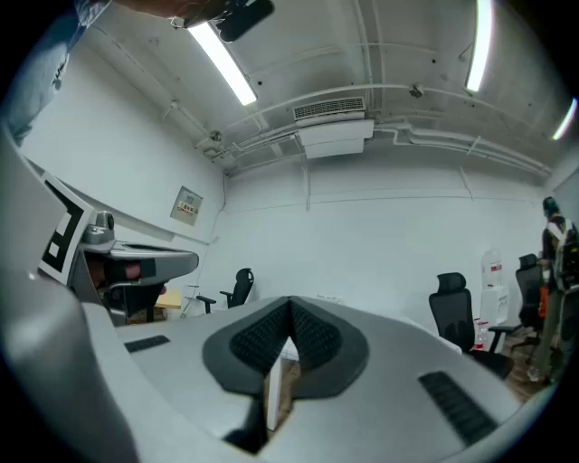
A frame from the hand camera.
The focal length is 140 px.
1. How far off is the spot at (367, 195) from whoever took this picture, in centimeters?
158.6 cm
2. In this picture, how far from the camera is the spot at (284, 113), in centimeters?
166.1 cm
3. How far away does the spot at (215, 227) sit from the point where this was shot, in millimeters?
2229 mm
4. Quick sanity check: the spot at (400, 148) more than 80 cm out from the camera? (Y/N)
Y
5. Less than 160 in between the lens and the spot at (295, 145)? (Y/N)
Y
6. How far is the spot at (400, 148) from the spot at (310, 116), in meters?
1.517 m
